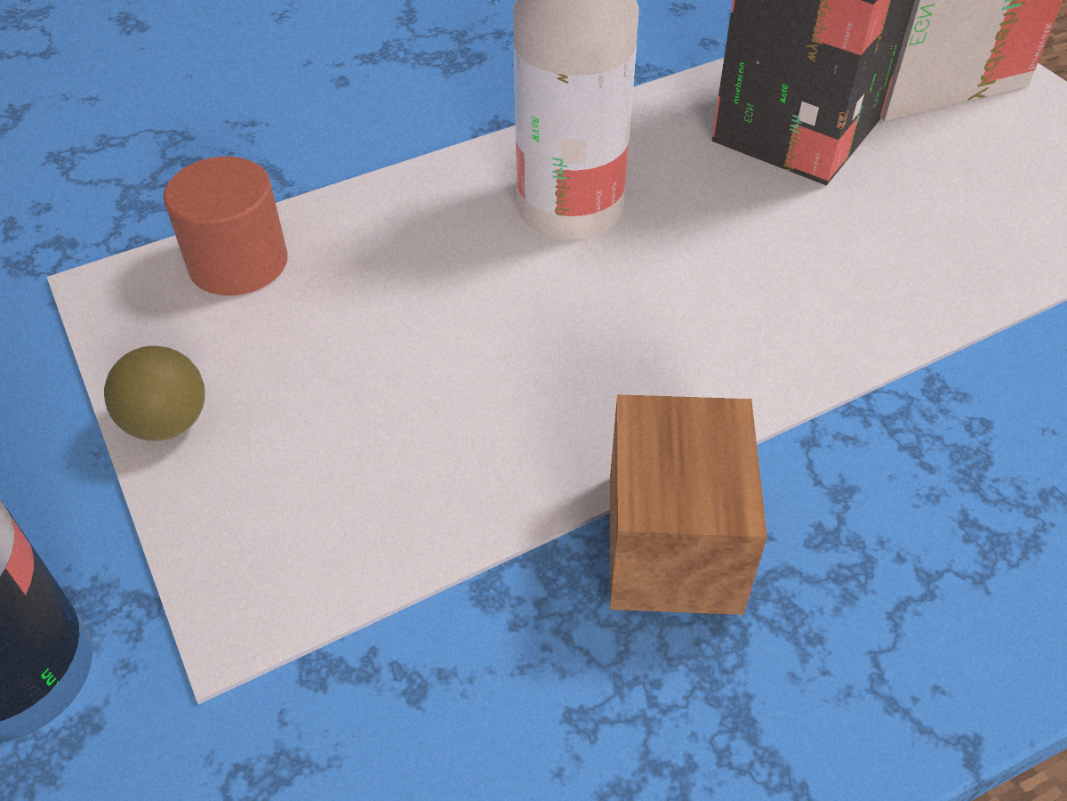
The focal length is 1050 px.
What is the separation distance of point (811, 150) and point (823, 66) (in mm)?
48

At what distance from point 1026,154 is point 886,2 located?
14.2 cm

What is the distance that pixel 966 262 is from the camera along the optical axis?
0.52 m

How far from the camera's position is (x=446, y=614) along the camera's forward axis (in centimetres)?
39.9

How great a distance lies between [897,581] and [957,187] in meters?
0.25

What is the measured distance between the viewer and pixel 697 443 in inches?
14.99

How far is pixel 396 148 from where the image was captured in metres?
0.59

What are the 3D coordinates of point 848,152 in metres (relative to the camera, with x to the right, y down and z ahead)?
(0.170, -0.133, 0.567)

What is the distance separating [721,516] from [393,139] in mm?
330

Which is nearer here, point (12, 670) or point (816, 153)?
point (12, 670)

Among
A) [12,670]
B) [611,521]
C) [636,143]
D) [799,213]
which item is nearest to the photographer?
[12,670]

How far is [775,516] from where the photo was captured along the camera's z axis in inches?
16.83

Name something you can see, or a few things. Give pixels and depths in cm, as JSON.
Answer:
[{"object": "block", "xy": [685, 505], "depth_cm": 36.4}]

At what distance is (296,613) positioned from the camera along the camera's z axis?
0.40m

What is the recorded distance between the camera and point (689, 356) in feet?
1.58

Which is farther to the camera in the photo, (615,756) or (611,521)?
(611,521)

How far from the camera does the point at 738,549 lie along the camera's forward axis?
0.36 m

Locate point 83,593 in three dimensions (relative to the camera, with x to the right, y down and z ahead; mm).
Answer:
(-173, 74, 406)
